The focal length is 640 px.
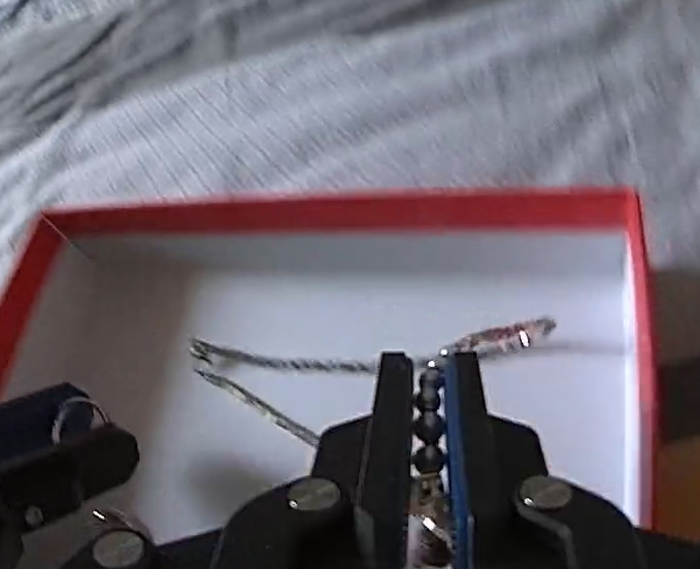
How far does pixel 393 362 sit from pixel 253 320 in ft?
0.332

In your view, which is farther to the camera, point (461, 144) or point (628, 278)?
point (461, 144)

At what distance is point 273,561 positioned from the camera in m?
0.071

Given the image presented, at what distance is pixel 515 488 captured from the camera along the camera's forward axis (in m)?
0.085

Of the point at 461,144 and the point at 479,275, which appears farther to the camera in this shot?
the point at 461,144

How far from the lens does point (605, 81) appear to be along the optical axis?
22.0 cm

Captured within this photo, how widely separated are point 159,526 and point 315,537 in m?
0.126

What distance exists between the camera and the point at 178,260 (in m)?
0.220

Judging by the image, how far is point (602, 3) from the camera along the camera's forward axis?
9.73 inches

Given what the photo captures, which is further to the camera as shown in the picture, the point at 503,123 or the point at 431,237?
the point at 503,123

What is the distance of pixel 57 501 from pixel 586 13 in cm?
26.9

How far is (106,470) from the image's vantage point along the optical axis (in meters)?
0.161

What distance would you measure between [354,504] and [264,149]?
200mm

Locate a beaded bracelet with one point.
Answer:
(430,424)

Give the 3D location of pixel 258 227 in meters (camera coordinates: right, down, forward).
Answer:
(-0.029, -0.017, 0.195)

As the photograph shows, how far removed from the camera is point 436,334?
186mm

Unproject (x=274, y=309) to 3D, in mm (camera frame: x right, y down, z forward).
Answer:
(-25, 9, 209)

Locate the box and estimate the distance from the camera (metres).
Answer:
(335, 209), 0.181 metres

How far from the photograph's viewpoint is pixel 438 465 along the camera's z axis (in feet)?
0.345
